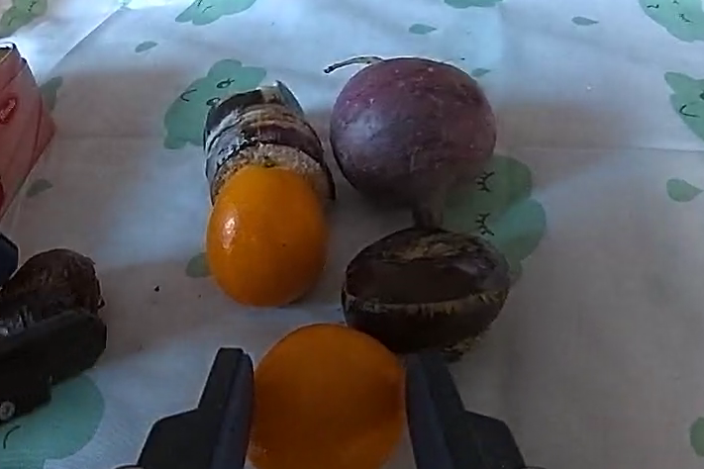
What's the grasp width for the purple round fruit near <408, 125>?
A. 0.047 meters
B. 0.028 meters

A.

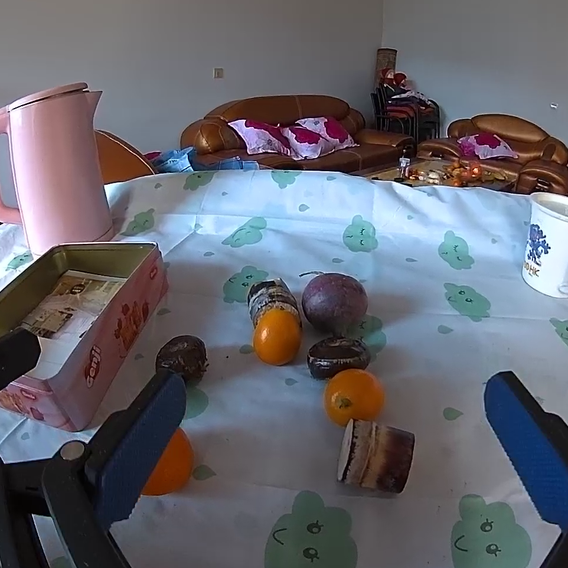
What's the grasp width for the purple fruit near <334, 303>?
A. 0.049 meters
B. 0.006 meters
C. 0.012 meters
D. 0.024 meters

A.

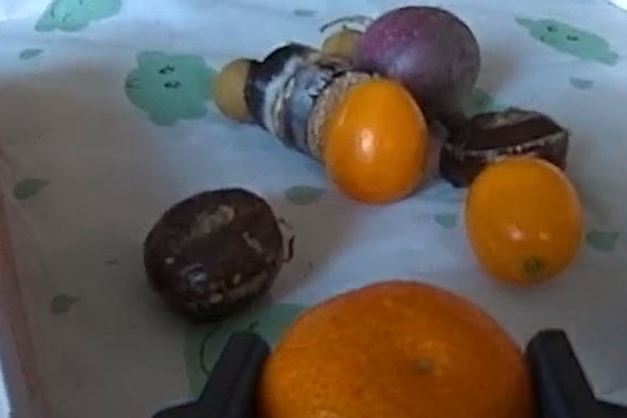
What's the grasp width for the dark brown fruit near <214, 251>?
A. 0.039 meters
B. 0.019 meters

A.

